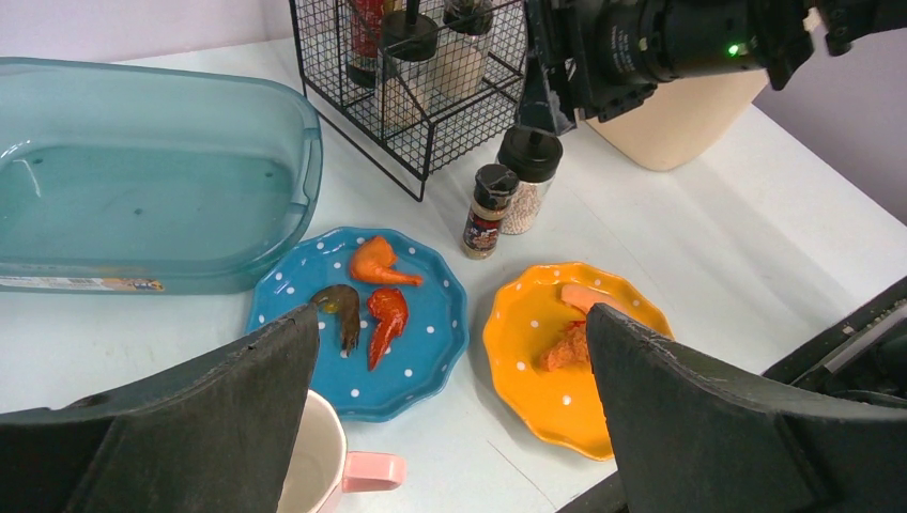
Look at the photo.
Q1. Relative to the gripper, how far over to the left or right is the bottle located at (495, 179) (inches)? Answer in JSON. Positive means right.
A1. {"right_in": 1.5}

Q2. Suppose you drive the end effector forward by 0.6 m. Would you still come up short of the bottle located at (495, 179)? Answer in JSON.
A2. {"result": false}

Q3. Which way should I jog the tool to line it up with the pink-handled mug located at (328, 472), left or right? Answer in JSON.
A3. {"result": "left"}

